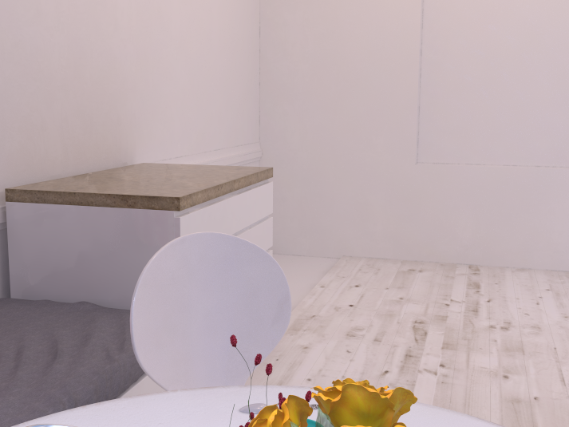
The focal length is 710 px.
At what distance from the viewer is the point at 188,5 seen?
392cm

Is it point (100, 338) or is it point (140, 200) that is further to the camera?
point (140, 200)

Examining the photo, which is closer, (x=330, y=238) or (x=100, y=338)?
(x=100, y=338)

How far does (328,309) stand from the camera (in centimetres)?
393

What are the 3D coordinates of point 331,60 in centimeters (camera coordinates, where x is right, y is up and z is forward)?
(34, 109, 505)

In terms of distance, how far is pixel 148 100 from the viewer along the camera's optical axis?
11.5 feet

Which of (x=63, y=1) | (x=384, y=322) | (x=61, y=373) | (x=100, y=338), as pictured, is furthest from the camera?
(x=384, y=322)

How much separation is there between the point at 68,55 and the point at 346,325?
6.20ft

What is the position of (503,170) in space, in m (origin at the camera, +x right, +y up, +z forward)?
(1.50, 0.29, 4.85)

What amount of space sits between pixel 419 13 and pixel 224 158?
168 cm

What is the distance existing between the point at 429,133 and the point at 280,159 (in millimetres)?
1099

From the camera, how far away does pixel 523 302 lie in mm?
4089

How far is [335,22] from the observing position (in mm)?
5000

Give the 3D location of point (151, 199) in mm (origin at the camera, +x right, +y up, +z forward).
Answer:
(-430, 44, 2275)

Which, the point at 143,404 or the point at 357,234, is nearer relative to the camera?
the point at 143,404

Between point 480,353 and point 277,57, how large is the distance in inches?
109

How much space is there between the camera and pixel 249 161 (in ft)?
16.6

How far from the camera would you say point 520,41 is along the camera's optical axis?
482 centimetres

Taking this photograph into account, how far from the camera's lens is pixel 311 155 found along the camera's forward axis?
5194 millimetres

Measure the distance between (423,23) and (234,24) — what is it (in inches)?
53.1

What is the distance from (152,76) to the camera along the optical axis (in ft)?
11.6

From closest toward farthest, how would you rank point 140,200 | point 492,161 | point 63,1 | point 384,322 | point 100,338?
point 100,338 → point 140,200 → point 63,1 → point 384,322 → point 492,161

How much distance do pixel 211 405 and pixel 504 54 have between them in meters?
4.23
